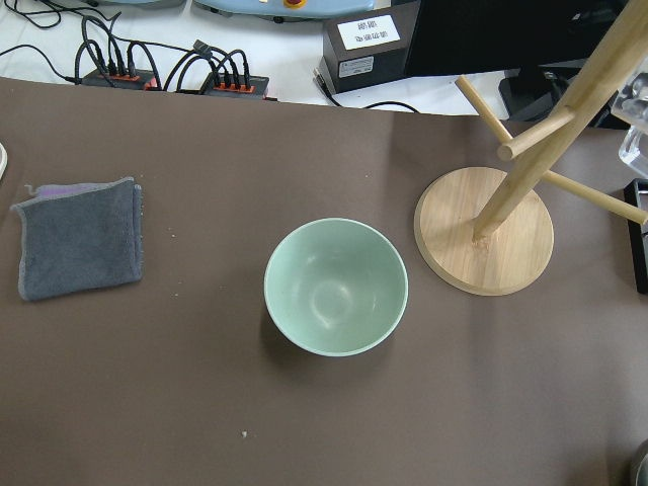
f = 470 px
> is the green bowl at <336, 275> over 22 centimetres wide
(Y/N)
N
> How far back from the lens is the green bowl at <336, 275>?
~48.2 centimetres
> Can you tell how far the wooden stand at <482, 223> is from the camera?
~48.2 centimetres
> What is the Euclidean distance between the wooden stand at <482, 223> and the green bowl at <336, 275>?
~15.9 centimetres
